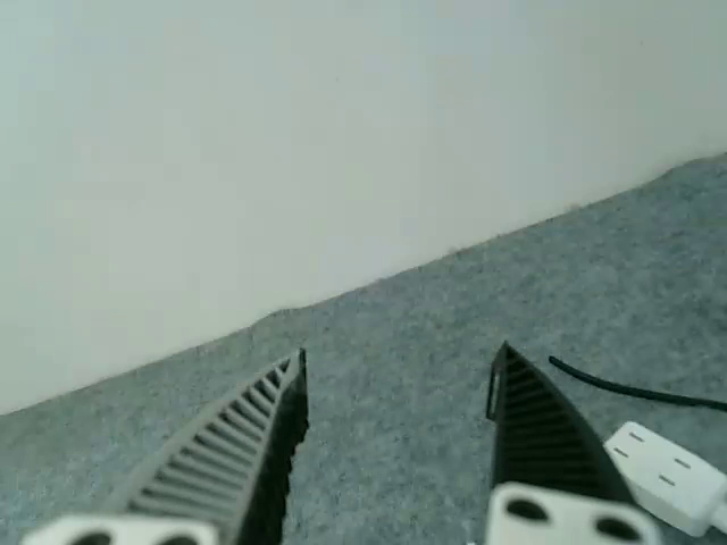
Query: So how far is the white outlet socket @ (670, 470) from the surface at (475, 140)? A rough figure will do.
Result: 0.31 meters
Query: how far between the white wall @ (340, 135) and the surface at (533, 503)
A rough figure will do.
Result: 0.40 meters
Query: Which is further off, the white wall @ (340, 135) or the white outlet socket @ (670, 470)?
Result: The white wall
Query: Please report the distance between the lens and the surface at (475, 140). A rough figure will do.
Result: 0.46 meters
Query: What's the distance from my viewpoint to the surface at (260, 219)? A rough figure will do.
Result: 0.47 meters
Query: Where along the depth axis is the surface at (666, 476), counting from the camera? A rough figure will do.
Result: 0.23 meters
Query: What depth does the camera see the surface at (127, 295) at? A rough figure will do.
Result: 0.49 meters
